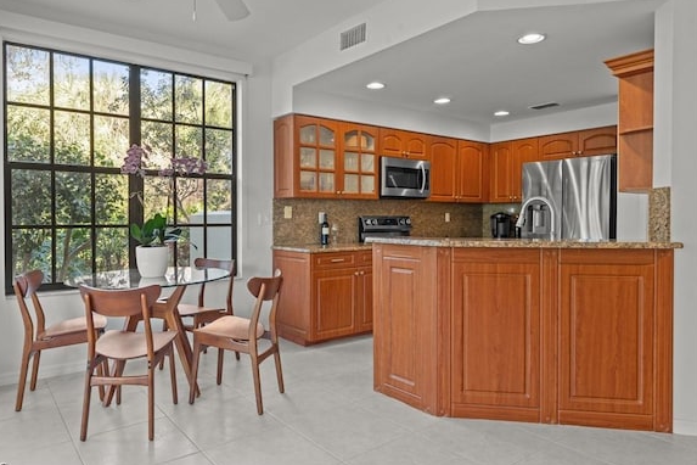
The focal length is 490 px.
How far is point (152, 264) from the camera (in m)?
3.150
